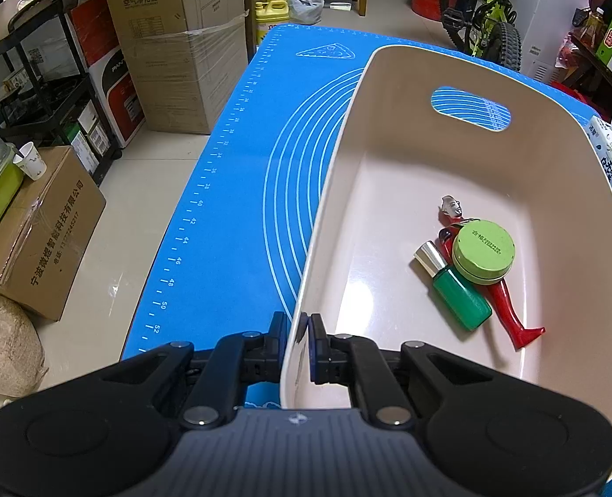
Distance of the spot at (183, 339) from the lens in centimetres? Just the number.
22.1
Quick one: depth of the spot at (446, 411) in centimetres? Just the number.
5.8
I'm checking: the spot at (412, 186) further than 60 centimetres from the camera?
nope
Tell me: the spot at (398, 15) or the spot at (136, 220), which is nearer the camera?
spot at (136, 220)
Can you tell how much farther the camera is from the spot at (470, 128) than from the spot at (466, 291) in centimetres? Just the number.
4.7
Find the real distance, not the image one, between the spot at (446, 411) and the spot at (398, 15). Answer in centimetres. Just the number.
217.1
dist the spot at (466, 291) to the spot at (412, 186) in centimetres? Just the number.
12.1
